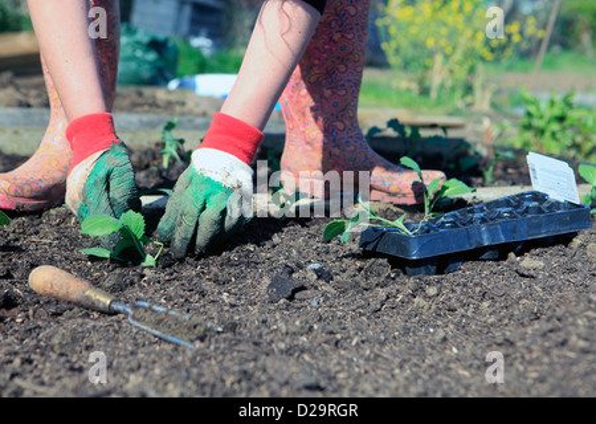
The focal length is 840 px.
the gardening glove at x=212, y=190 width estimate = 4.0 inches
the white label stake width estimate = 2.2 inches
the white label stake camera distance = 49.1 inches
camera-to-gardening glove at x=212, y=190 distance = 43.4 inches
